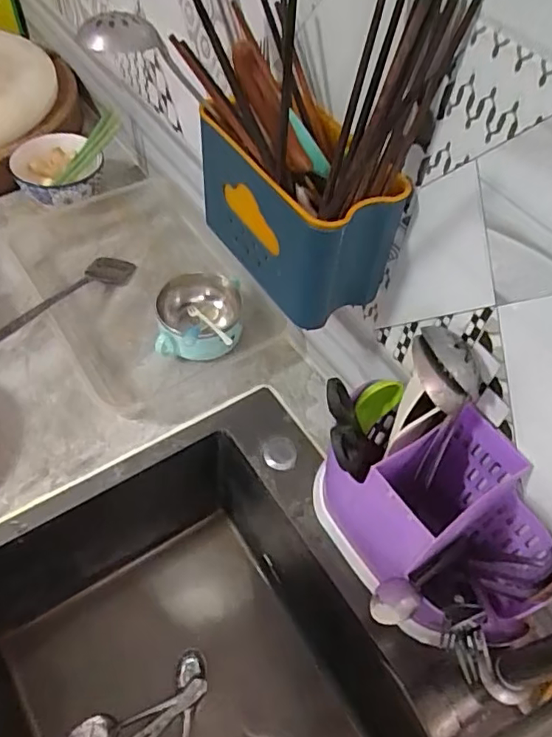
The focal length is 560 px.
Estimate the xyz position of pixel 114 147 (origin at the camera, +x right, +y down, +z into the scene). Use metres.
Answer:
(-0.288, -0.394, 0.998)

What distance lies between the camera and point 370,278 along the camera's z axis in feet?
1.622

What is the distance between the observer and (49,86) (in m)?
1.004

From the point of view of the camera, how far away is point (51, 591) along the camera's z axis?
2.230ft

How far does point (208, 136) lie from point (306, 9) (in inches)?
5.11

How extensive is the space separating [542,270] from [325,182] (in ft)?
0.583

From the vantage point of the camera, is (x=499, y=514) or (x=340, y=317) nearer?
(x=499, y=514)

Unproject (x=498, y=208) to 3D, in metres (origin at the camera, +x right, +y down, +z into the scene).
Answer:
(0.154, -0.111, 0.387)

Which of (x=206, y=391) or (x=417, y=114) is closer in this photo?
(x=417, y=114)

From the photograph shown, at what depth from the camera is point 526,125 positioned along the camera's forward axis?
1.132 ft

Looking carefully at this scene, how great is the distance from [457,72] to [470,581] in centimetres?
42.1

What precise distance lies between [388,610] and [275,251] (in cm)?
31.4

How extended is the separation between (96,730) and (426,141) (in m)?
0.706

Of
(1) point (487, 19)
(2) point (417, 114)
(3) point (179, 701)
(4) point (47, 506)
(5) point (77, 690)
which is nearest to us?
(1) point (487, 19)

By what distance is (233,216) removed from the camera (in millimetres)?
516

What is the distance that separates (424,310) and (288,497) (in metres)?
0.258

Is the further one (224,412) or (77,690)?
(77,690)

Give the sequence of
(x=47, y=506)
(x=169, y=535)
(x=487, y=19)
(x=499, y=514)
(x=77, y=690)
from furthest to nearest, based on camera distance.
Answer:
(x=77, y=690), (x=169, y=535), (x=47, y=506), (x=499, y=514), (x=487, y=19)

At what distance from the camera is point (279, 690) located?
73.2 cm

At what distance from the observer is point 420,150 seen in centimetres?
42.6

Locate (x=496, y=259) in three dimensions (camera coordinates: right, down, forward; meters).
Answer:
(0.161, -0.079, 0.408)

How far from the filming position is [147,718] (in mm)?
662

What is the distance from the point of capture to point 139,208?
0.917 metres
